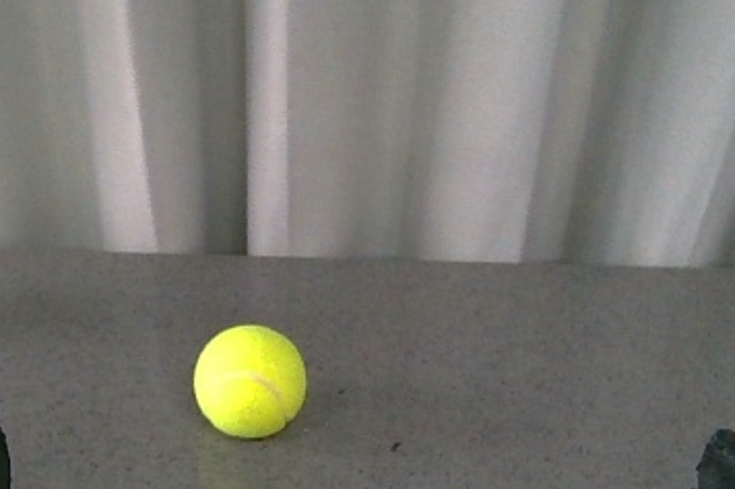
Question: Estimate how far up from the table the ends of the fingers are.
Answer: 27.1 cm.

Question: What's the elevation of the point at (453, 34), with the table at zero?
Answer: 19.3 cm.

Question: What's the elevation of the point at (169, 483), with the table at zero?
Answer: 0.0 cm.

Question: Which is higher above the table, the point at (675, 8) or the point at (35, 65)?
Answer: The point at (675, 8).

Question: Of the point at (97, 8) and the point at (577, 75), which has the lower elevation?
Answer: The point at (577, 75).

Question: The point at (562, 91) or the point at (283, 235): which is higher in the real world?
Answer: The point at (562, 91).

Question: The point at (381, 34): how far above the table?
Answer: 19.1 cm.

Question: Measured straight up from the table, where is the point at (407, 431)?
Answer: 0.0 cm.

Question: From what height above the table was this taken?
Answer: 33.9 cm.

